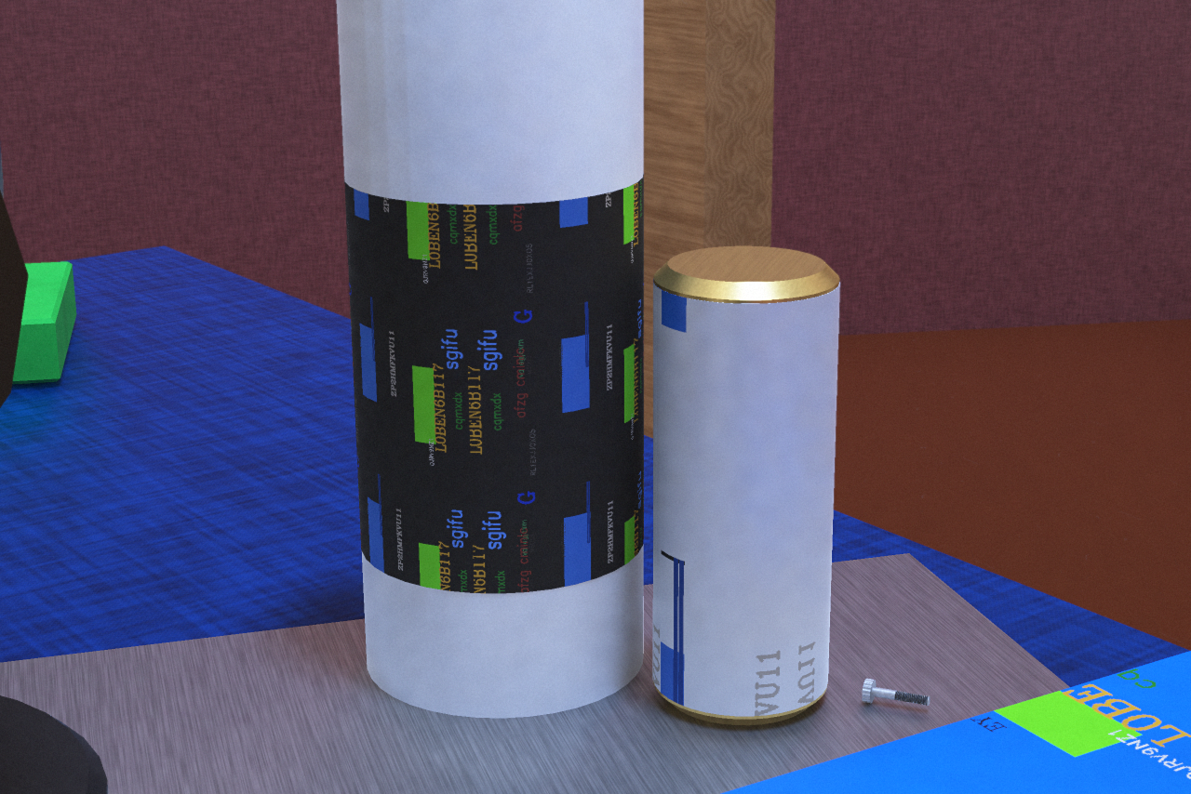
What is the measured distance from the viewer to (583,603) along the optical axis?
0.582m

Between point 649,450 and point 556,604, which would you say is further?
point 649,450

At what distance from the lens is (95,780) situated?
47.9cm

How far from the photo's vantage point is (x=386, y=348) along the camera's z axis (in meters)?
0.562

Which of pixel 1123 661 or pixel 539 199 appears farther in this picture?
pixel 1123 661

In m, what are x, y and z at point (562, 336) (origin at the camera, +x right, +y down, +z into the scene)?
(-0.009, -0.017, 0.554)

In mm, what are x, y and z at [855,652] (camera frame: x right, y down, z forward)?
(83, 81, 626)

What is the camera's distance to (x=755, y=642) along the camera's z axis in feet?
1.856

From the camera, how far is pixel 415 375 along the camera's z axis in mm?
558

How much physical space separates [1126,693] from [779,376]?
0.125 m

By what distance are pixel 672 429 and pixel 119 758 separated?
18.4 cm

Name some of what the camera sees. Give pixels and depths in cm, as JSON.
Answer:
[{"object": "bolt", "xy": [889, 694], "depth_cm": 58.7}]

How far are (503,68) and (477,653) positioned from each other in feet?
0.563

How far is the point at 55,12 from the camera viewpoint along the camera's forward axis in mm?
2961

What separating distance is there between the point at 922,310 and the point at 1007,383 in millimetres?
318

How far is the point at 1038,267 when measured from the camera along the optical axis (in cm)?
330.7

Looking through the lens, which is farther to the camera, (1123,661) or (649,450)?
(649,450)

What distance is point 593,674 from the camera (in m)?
0.591
